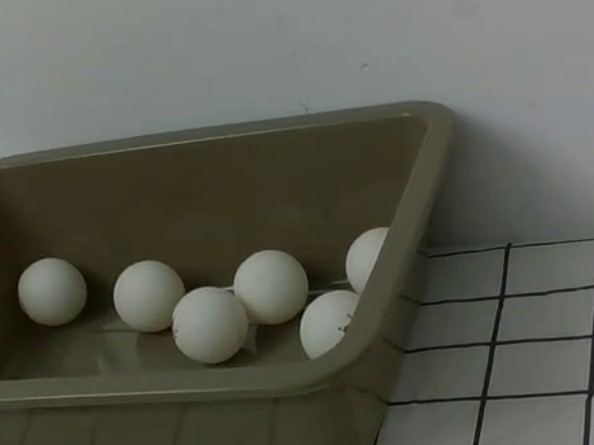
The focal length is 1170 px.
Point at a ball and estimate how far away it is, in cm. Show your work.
Position in the image: (270, 280)
Opposite edges: (232, 287), (306, 287)
Size in the image = 306 - 232 = 74 px
Physical size ≈ 3.9 cm
Depth = focal length × physical size / size in the image = 1170 × 3.9 / 74 = 61.7 cm
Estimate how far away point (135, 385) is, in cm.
46.7
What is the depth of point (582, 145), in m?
0.59
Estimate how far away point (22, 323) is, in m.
0.70
